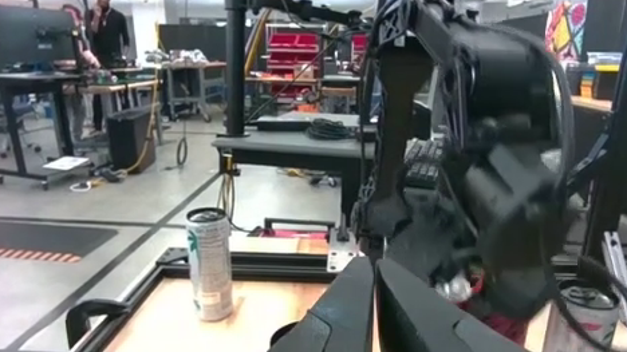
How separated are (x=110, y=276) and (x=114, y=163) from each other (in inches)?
83.07

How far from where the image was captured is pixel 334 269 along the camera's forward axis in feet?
2.38

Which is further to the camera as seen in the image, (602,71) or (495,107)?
(602,71)

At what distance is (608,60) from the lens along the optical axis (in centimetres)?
244.3

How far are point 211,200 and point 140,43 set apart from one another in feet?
8.55

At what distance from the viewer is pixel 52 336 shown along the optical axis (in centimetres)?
189.2

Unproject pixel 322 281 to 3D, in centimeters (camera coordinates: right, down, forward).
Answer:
(1.5, 17.9, 72.3)

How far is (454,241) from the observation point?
0.35m

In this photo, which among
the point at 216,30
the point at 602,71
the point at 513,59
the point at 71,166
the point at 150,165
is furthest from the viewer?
the point at 216,30

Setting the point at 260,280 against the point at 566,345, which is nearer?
the point at 566,345

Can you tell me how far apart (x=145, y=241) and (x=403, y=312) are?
2.98 meters

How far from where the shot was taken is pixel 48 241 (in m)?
2.81

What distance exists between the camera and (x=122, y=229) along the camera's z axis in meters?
3.00

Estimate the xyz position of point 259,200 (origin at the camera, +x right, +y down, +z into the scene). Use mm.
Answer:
(-431, 198, 3515)

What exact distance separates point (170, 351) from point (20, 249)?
105.75 inches

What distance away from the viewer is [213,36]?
18.054ft

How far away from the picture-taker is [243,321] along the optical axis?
0.62 m

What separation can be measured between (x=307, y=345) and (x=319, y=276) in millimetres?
679

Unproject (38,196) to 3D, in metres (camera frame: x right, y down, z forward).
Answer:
(-2.246, 0.170, 3.631)

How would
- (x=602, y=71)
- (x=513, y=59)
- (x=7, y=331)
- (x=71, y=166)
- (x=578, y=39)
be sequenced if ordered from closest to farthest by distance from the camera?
(x=513, y=59) < (x=7, y=331) < (x=602, y=71) < (x=578, y=39) < (x=71, y=166)

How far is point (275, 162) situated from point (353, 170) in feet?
0.68

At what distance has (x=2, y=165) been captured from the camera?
14.503 ft

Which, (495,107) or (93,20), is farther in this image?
(93,20)
